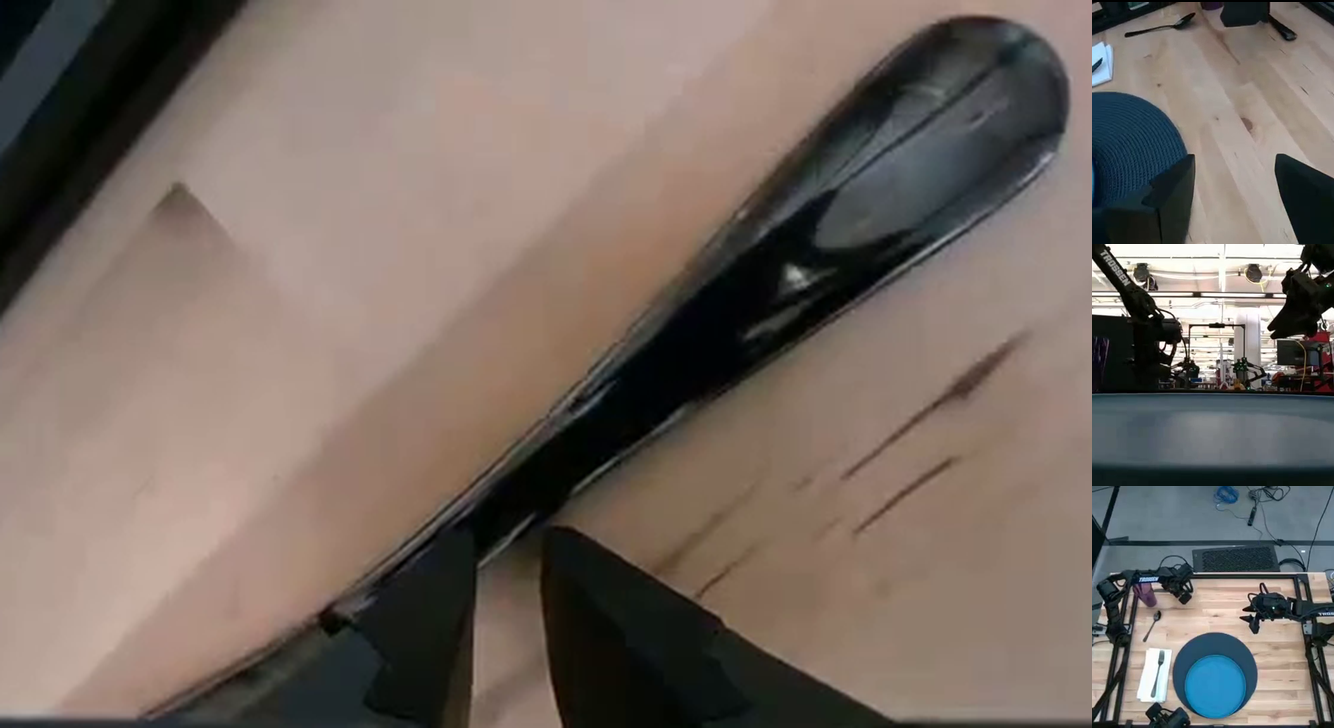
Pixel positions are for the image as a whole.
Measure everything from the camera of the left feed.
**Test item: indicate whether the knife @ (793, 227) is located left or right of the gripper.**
I'm going with right.

